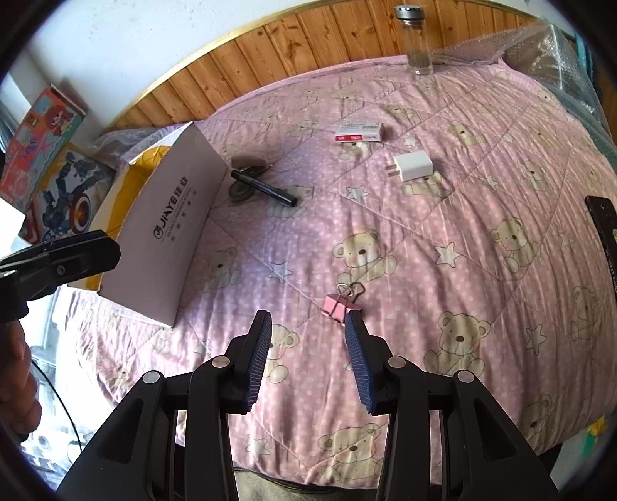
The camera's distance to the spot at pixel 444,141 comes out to 10.5 inches.
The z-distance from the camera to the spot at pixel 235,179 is 13.9 inches.
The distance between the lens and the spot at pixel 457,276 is 7.3 inches.
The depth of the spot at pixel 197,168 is 13.2 inches.
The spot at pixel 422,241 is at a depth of 8.5 inches.
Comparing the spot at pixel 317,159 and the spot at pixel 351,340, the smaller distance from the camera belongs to the spot at pixel 351,340.
